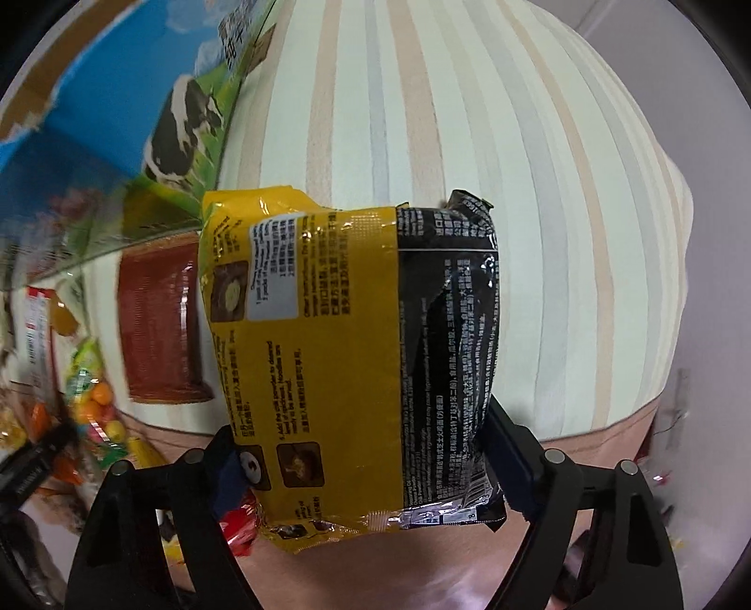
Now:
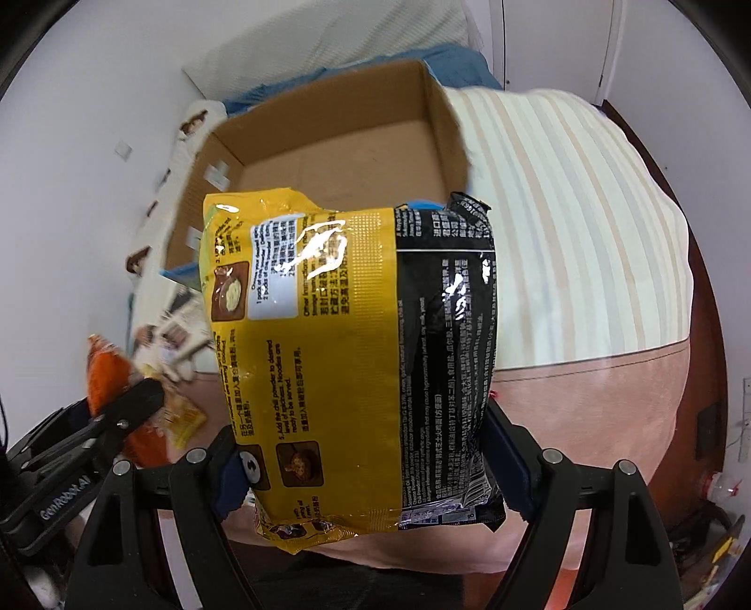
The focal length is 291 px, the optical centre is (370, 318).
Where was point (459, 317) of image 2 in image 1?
moved
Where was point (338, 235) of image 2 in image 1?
moved
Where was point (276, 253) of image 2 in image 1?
moved
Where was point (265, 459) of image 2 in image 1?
on the gripper
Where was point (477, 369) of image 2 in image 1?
on the gripper
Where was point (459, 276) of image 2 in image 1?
moved
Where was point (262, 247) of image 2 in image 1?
moved
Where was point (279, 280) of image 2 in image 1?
moved
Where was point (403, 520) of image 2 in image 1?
on the gripper
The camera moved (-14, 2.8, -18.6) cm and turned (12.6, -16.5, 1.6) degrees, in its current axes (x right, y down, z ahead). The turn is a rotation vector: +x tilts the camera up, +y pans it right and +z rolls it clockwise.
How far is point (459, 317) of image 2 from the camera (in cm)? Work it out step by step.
Same point in image 1: it moved, so can't triangulate
Depth ≈ 8.2 cm
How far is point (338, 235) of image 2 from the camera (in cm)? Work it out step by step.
Same point in image 1: it moved, so can't triangulate
Depth ≈ 7.8 cm
